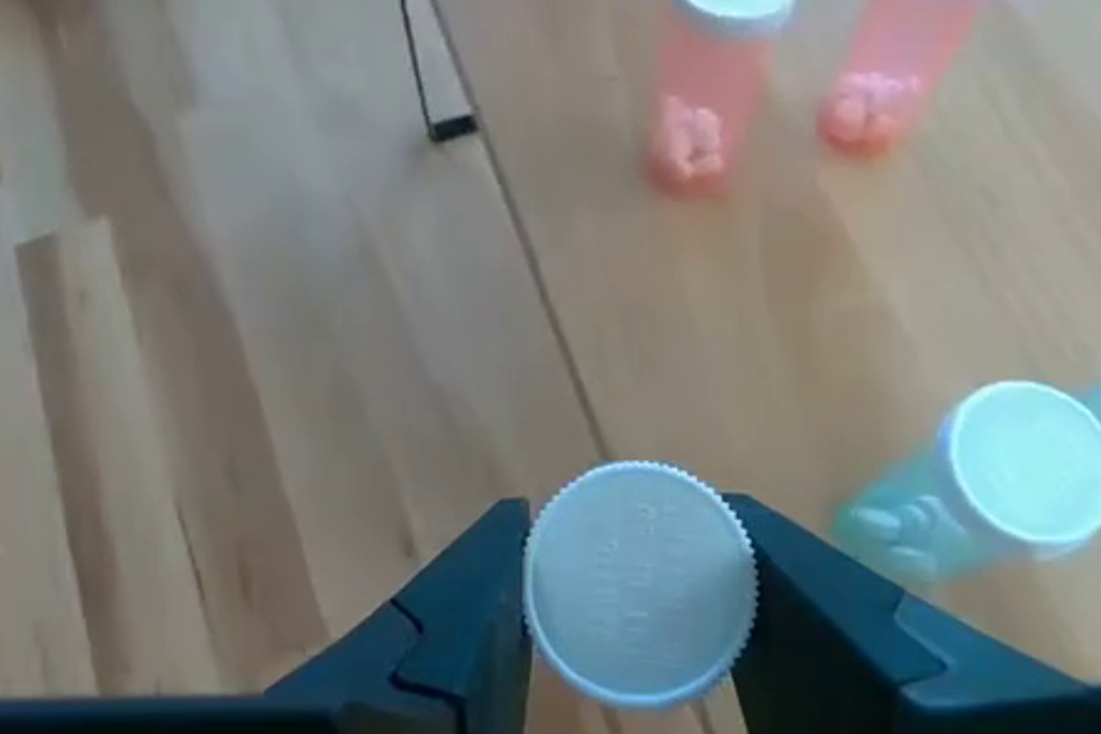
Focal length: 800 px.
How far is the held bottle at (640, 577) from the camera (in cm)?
8.5
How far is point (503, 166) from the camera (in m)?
0.215
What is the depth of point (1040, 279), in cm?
20.2
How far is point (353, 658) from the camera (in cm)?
6.3
